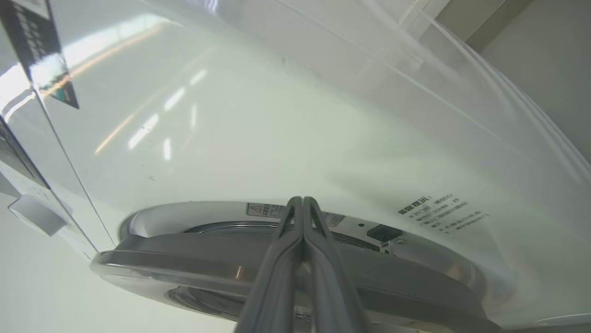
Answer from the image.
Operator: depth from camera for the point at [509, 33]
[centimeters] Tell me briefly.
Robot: In camera coordinates, the point at [509, 33] has a depth of 60.7 cm.
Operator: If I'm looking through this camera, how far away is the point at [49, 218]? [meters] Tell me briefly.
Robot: From the lens, the point at [49, 218] is about 0.265 m away.
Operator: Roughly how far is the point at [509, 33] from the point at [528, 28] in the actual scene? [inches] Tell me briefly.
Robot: The point at [509, 33] and the point at [528, 28] sit about 1.7 in from each other.
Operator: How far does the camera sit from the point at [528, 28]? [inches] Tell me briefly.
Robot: From the viewpoint of this photo, the point at [528, 28] is 22.8 in away.
